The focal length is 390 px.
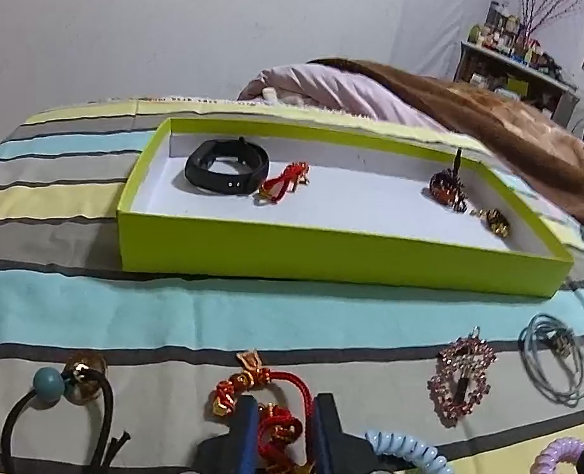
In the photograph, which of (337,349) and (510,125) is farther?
(510,125)

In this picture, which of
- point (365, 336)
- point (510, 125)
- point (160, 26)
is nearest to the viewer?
point (365, 336)

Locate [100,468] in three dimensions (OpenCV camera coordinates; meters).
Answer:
(-0.064, 0.073, 0.099)

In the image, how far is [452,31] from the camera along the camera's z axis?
194.3 centimetres

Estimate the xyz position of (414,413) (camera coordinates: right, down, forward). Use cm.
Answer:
(5.1, 7.0, 14.1)

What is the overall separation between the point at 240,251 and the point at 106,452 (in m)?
0.104

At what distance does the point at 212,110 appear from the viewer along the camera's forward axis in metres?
0.399

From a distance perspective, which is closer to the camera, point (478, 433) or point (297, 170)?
point (478, 433)

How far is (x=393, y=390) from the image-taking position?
14.9 cm

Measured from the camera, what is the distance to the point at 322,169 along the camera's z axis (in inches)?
12.19

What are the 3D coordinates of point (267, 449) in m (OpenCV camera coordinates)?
(-0.008, 0.068, 0.112)

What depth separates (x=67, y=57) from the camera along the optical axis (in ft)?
3.079

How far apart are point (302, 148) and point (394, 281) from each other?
15.1 cm

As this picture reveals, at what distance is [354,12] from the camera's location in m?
1.490

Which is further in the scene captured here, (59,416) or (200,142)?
(200,142)

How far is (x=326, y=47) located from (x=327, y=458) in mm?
1688

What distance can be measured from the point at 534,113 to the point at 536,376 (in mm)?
1568

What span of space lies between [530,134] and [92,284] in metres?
1.009

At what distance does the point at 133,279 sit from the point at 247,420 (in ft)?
0.361

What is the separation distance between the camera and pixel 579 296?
0.236 m

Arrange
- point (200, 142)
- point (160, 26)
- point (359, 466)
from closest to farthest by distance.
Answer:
point (359, 466) < point (200, 142) < point (160, 26)

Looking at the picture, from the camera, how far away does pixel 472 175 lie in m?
0.331

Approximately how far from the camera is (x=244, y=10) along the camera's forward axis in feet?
3.977
